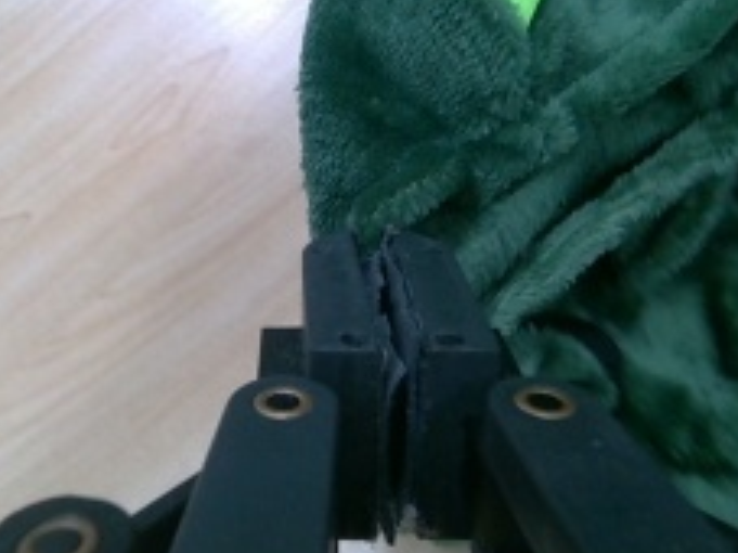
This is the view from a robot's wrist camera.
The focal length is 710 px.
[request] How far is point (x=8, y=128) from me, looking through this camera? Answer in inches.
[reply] 10.4 inches
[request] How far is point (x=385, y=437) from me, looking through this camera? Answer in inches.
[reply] 3.2 inches
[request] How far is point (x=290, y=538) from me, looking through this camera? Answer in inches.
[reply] 2.2 inches
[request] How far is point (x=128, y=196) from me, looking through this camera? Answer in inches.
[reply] 9.5 inches
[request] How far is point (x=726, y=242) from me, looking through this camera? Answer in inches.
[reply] 7.1 inches
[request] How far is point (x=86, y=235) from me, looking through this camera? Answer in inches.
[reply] 9.3 inches
